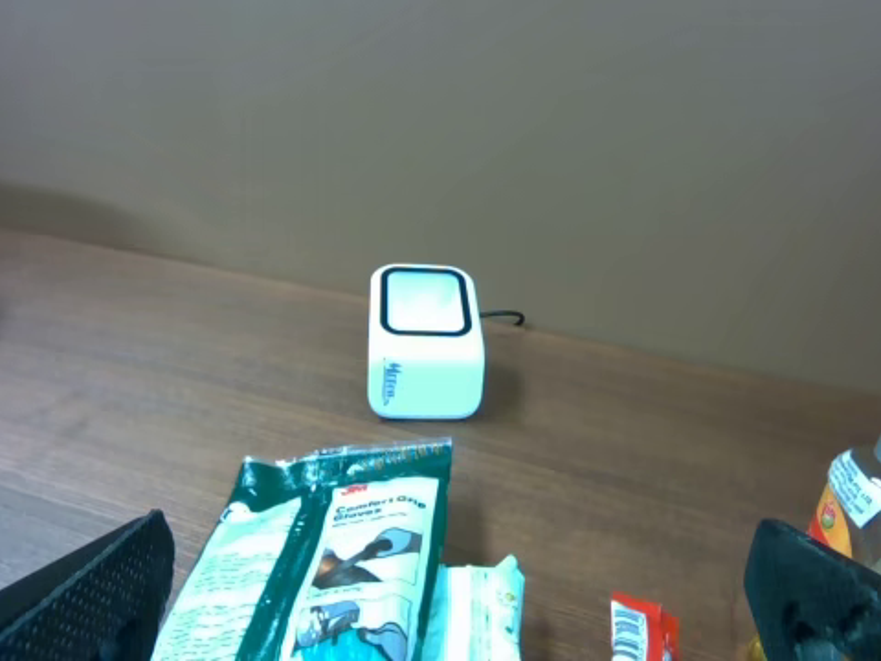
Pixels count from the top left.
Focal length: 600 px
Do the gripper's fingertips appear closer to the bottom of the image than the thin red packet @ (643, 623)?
No.
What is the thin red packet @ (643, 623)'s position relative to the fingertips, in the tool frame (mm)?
79 millimetres to the right, 153 millimetres down and 111 millimetres forward, relative to the hand.
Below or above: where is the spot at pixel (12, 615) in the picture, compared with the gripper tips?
In the picture, the spot at pixel (12, 615) is below the gripper tips.
